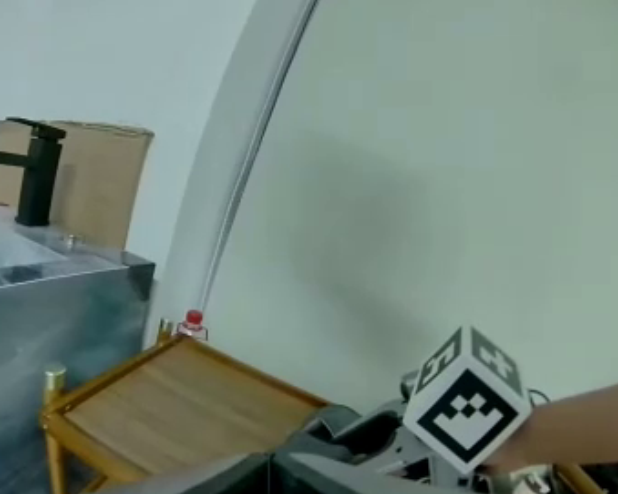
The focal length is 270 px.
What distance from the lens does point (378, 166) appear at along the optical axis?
0.57 meters

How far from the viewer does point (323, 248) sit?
575mm

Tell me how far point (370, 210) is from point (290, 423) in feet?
1.40

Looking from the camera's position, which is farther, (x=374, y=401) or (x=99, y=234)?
(x=374, y=401)

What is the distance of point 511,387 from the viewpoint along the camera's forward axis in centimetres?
15.0

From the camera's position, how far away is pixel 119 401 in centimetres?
24.0

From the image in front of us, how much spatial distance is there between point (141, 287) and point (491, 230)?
0.67m

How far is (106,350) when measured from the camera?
0.992ft

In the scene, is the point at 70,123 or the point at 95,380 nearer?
the point at 95,380

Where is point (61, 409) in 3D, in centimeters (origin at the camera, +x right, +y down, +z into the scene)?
(-25.1, 15.5, 17.6)

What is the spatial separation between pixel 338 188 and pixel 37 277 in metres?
0.52

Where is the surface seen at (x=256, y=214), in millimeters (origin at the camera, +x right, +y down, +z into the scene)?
(-110, -72, 584)

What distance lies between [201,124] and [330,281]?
37.8 centimetres

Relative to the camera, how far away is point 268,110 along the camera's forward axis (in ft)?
1.90

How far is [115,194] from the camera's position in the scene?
41.9 cm

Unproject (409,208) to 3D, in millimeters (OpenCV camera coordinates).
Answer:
(203, -81, 566)

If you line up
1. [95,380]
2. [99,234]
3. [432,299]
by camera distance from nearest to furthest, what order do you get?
[95,380], [99,234], [432,299]

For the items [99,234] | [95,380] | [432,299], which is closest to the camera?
[95,380]

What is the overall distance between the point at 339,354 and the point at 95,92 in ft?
2.49

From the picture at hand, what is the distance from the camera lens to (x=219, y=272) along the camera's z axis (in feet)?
1.93

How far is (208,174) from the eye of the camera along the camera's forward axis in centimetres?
47.0

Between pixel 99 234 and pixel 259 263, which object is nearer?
pixel 99 234

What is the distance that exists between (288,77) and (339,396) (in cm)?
72.0
